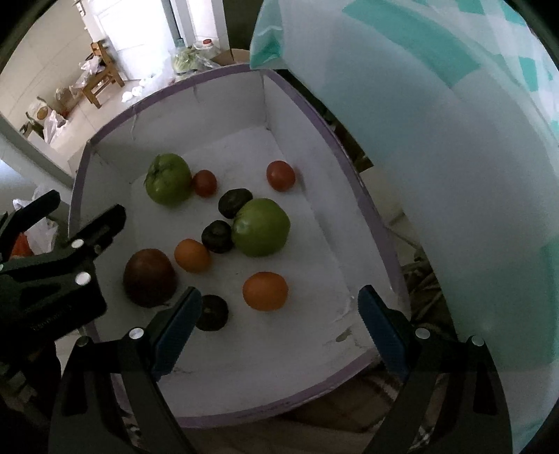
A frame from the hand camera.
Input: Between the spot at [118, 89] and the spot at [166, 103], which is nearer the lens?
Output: the spot at [166, 103]
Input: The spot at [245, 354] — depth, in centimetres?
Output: 21.5 centimetres
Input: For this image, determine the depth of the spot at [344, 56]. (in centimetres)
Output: 7.1 centimetres
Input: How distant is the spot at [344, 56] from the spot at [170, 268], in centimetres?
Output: 24.7 centimetres
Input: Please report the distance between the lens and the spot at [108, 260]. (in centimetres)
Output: 19.5 centimetres
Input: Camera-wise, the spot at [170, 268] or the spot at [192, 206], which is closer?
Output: the spot at [170, 268]
